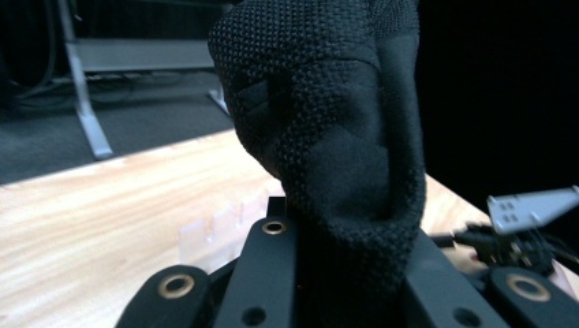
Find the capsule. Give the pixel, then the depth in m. No capsule in this image
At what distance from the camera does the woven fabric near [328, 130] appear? About 0.071 m
